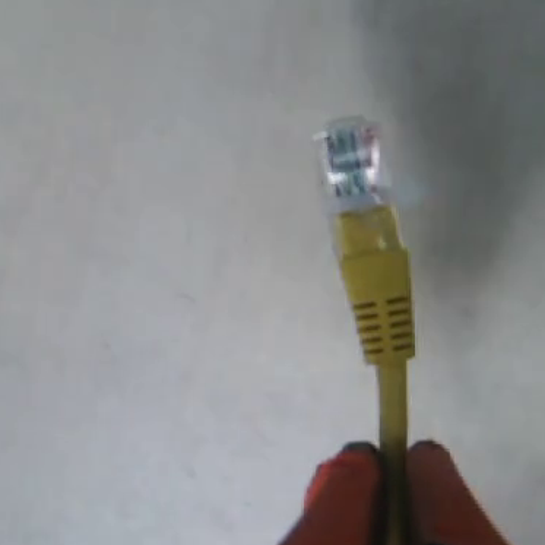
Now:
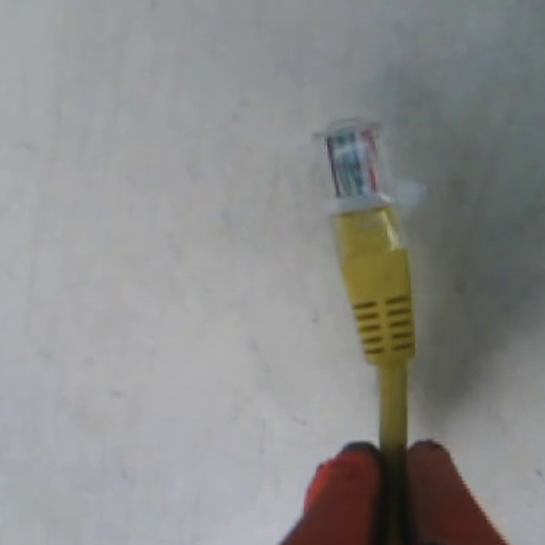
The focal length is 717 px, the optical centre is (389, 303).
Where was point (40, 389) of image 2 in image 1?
[194, 504]
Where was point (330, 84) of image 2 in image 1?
[490, 269]
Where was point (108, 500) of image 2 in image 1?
out of view
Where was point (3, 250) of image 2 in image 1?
[167, 388]
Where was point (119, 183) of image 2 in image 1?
[283, 339]
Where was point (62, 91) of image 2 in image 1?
[235, 254]
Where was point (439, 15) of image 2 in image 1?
out of view
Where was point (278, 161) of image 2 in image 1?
[433, 331]
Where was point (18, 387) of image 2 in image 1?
[174, 502]
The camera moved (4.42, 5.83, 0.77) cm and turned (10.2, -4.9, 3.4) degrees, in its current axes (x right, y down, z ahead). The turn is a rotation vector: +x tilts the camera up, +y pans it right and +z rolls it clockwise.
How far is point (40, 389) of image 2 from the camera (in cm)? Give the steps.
Match in image 1: (194, 504)
Lens distortion: small
Without the rotation = (194, 504) rotated by (-10.2, 4.9, -3.4) degrees = (264, 655)
Parallax in y = 655 - 389 = 266 px
Pixels from centre = 655 - 303 = 352 px
Depth = (focal length * move down - pixels from centre * move ahead) / parallax = (717 * 5.83 - 352 * 0.77) / 266 = (4180.11 - 271.04) / 266 = 3909.07 / 266 = 14.7 cm
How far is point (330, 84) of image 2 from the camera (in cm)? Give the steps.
Match in image 1: (490, 269)
Lens distortion: small
Without the rotation = (490, 269) rotated by (-10.2, 4.9, -3.4) degrees = (556, 390)
Parallax in y = 390 - 84 = 306 px
Pixels from centre = 390 - 303 = 87 px
Depth = (focal length * move down - pixels from centre * move ahead) / parallax = (717 * 5.83 - 87 * 0.77) / 306 = (4180.11 - 66.99) / 306 = 4113.12 / 306 = 13.4 cm
